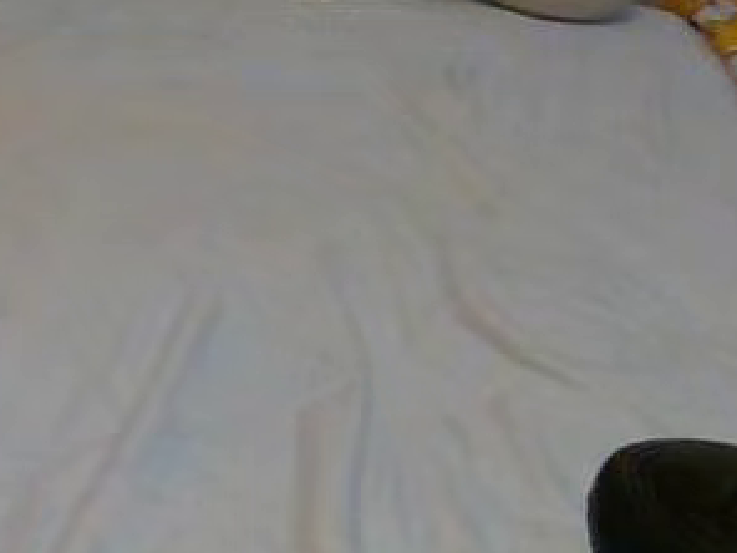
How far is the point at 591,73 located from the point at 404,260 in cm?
44.3

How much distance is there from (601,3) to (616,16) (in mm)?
54

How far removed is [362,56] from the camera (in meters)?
0.93

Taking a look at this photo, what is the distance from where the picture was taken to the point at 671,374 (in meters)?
0.52

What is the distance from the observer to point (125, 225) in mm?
571

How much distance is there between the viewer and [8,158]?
62.8 centimetres

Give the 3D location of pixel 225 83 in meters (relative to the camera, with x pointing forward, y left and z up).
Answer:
(0.822, 0.116, 0.153)

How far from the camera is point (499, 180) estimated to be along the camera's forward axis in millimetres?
721

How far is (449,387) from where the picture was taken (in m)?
0.48

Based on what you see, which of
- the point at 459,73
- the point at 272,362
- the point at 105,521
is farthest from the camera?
the point at 459,73

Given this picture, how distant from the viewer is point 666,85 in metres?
0.96

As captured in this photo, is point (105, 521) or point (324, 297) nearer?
point (105, 521)

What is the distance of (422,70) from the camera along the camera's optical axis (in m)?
0.91

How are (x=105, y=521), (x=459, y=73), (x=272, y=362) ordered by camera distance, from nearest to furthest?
(x=105, y=521) < (x=272, y=362) < (x=459, y=73)

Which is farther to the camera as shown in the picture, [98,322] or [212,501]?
[98,322]

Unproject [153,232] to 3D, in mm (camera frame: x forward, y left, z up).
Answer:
(567, 122, 24)

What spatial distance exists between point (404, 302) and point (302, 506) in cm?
18.2

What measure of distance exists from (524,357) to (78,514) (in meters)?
0.24

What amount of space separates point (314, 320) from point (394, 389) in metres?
0.07

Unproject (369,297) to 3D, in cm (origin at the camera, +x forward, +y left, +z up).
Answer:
(54.4, 0.1, -1.2)

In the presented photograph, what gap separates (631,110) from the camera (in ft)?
2.90

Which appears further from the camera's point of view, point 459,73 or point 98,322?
point 459,73

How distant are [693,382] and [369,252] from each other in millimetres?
183
